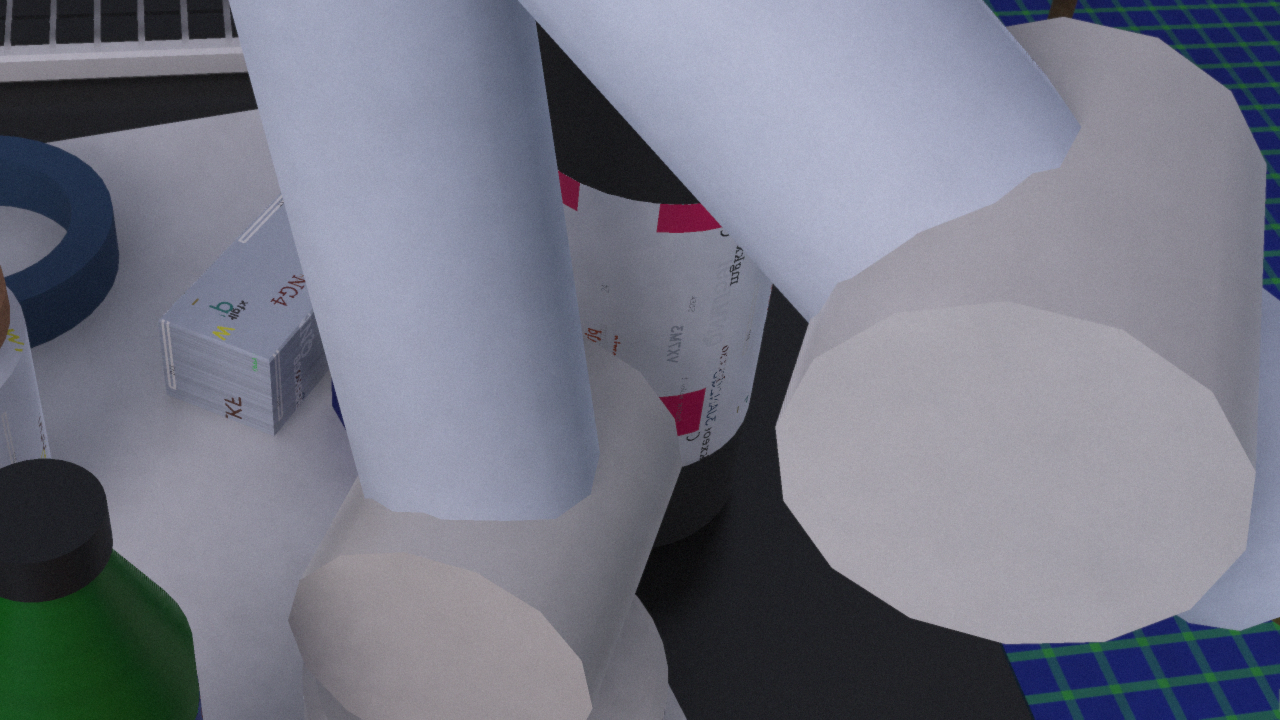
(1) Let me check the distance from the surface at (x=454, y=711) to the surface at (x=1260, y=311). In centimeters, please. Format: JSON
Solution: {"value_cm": 24.7}
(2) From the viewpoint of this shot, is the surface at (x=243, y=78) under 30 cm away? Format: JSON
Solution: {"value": false}
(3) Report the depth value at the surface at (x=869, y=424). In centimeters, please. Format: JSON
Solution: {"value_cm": 31.7}
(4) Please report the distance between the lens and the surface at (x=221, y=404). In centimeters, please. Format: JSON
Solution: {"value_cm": 64.5}
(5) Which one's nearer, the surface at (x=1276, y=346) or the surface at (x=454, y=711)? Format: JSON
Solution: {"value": "surface at (x=1276, y=346)"}
